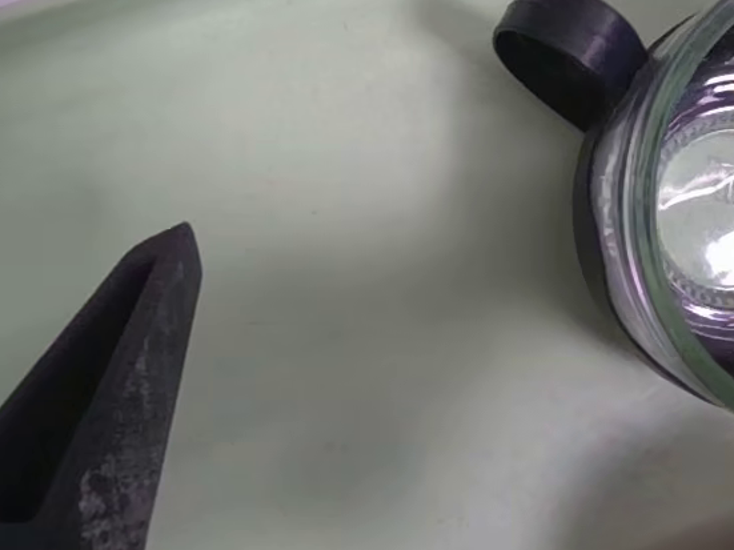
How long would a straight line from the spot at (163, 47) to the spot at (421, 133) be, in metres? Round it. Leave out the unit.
0.05
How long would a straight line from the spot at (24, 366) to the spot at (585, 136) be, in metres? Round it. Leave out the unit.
0.12
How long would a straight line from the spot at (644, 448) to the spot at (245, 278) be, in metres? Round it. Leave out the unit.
0.09
